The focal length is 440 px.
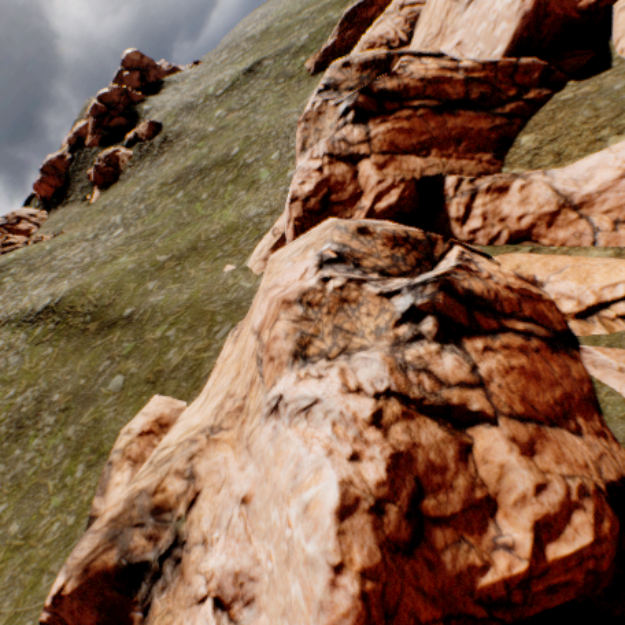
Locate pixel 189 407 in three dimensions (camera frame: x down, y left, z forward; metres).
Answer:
(4.98, 6.46, 22.54)

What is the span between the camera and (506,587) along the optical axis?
31.0 ft

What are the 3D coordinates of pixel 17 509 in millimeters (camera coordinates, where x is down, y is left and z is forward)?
(10837, 16306, 23121)

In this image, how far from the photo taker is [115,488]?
1834cm

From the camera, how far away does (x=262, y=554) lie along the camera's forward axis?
12.3 m

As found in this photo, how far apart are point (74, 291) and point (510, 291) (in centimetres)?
3381

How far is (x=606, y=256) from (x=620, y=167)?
368 centimetres

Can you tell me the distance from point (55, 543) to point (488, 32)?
37228 mm

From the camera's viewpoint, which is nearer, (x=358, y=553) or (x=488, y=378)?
(x=358, y=553)

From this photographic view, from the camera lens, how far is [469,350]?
12514 mm

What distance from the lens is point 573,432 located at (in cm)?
1200

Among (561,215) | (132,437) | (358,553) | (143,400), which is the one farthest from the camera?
(143,400)

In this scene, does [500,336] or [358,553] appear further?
[500,336]

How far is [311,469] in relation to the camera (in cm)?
1029

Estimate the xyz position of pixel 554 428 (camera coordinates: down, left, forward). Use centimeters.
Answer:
(299, -620, 1165)

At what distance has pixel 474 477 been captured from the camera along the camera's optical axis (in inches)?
422

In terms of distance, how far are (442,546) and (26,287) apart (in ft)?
152

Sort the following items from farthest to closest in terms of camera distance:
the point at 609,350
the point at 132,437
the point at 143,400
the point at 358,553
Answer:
the point at 143,400 → the point at 132,437 → the point at 609,350 → the point at 358,553

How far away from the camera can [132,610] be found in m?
14.6

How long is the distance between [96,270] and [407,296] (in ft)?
110

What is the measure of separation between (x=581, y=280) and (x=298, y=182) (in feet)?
46.6

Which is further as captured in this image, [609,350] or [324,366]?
[609,350]

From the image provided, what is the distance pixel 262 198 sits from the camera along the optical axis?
34.6 m
